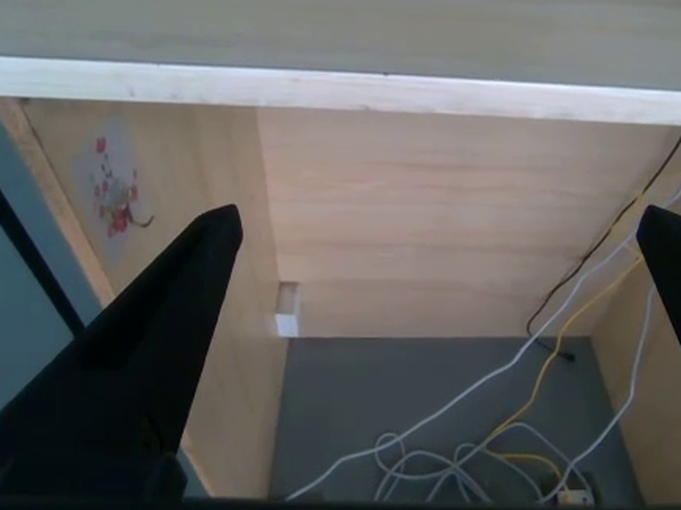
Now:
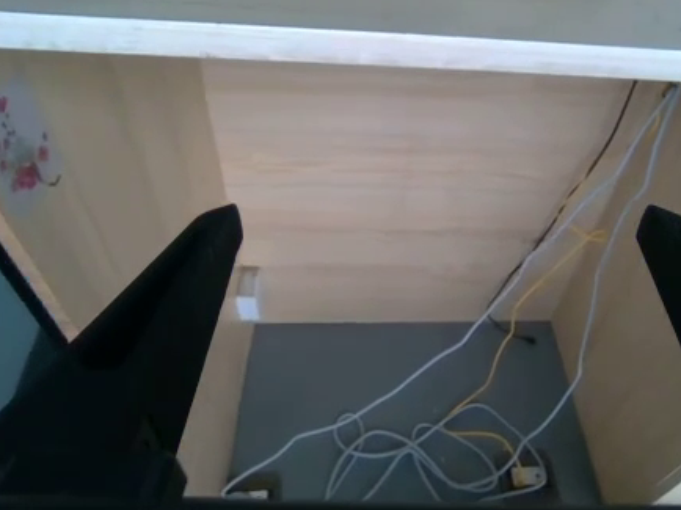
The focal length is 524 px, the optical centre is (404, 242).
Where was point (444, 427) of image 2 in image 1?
[487, 448]
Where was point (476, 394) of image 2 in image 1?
[518, 413]
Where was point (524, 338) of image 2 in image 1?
[564, 355]
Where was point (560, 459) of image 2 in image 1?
[607, 481]
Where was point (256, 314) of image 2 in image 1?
[296, 331]
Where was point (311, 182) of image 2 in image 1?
[358, 199]
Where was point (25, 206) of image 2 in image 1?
[119, 250]
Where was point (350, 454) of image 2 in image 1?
[392, 476]
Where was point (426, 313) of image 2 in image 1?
[464, 328]
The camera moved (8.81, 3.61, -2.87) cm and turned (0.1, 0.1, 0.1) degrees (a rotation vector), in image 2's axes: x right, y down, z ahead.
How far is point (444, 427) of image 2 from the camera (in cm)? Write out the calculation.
Same point in image 1: (487, 448)
Lens distortion: small
Corrected for the turn = (487, 448) rotated by (-0.1, -0.1, -0.1) degrees = (486, 449)
Shift in x = 486 − 444 = 42 px
Pixels from centre = 486 − 404 = 82 px
Depth = (focal length × move right − pixels from centre × move ahead) ÷ shift = (524 × 8.81 − 82 × (-2.87)) ÷ 42 = (4616.44 − (-235.34)) ÷ 42 = 4851.78 ÷ 42 = 115.5 cm
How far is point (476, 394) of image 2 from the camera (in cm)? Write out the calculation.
Same point in image 1: (518, 413)
Lens distortion: small
Corrected for the turn = (518, 413) rotated by (-0.1, -0.1, -0.1) degrees = (517, 414)
Shift in x = 517 − 476 = 41 px
Pixels from centre = 517 − 404 = 113 px
Depth = (focal length × move right − pixels from centre × move ahead) ÷ shift = (524 × 8.81 − 113 × (-2.87)) ÷ 41 = (4616.44 − (-324.31)) ÷ 41 = 4940.75 ÷ 41 = 120.5 cm
